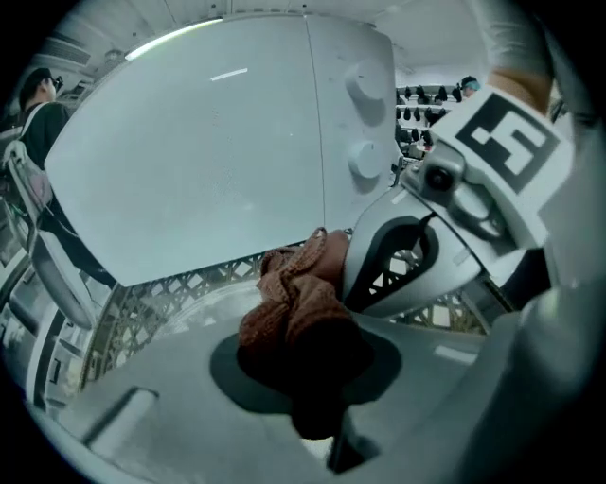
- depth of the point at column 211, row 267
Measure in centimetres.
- Looks like 22.8 cm.
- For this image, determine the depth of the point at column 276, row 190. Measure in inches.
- That's 5.8 in.
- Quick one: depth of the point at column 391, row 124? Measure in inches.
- Close to 5.1 in.
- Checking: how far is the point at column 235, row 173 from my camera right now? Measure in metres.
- 0.124 m, roughly.
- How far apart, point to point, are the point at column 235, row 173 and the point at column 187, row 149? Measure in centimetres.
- roughly 5.0 cm
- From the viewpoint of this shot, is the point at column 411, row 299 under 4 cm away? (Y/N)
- N
